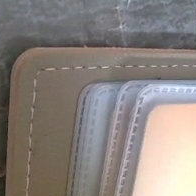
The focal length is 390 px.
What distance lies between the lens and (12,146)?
0.248 ft

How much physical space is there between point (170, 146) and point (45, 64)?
0.112 ft

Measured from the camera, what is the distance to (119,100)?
0.258ft

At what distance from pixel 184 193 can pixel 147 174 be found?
1.4 centimetres

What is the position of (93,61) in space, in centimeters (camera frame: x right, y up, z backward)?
(-0.1, 0.7, -7.7)

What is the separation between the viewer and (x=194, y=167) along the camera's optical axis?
93 mm

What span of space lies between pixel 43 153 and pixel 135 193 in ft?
0.078

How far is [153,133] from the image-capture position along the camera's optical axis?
0.084 metres

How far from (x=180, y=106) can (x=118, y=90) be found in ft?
0.051

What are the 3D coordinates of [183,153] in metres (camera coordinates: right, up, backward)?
(0.020, -0.013, -0.090)

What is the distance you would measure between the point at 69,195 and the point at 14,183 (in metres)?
0.012

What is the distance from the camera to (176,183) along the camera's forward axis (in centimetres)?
9.2

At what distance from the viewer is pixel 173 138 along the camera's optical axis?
8.7 cm

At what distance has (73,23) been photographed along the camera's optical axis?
7.6 cm

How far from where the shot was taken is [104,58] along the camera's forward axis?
7.7 centimetres

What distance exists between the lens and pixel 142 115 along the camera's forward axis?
0.081 meters

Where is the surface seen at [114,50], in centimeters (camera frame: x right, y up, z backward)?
(0.3, 0.9, -7.9)
